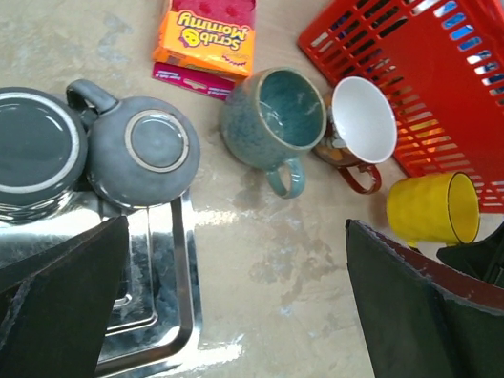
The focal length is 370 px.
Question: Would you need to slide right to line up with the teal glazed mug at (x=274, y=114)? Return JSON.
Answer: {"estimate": true}

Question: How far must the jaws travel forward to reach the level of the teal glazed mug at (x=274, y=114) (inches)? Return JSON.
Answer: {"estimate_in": 11.0}

